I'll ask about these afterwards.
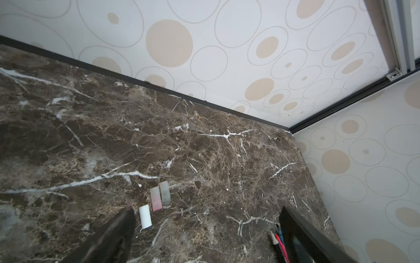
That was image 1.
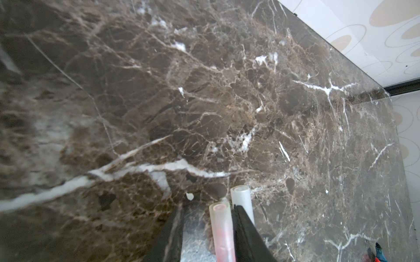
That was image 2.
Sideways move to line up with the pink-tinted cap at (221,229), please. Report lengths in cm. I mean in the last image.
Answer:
0.9 cm right
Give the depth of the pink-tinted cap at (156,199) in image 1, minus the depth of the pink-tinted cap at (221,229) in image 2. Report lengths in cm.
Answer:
15.4 cm
